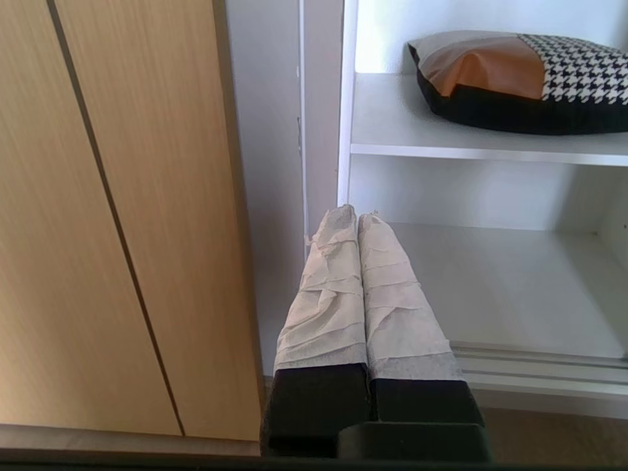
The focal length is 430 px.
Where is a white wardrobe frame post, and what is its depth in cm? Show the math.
Location: (320, 117)
Edges: (305, 118), (339, 118)
Size in the image = 339 − 305 = 34 px
Real size ≈ 4.5 cm
Distance = focal length × real size / size in the image = 430 × 4.5 / 34 = 56.9 cm
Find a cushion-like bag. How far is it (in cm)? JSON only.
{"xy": [553, 78], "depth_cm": 66.2}
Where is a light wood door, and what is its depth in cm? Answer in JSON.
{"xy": [55, 216], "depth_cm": 47.5}
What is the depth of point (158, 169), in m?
0.450
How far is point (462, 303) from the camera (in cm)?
100.9
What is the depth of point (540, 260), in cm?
114.0
